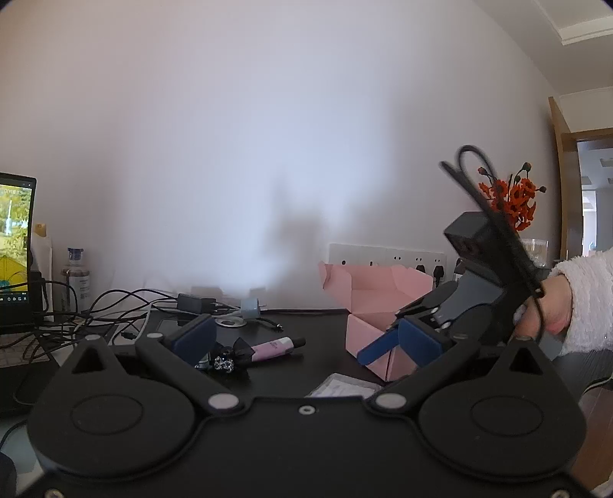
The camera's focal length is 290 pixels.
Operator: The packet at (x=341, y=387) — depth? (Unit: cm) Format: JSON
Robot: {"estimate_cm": 29.2}
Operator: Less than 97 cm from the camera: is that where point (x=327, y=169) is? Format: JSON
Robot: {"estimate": true}
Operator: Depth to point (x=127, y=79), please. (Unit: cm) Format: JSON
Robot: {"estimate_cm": 48.1}
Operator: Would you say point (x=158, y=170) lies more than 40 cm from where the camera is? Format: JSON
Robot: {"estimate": true}
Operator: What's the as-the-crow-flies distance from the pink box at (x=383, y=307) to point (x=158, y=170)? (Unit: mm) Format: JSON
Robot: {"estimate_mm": 525}
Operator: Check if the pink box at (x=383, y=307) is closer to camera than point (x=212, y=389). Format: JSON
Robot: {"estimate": false}
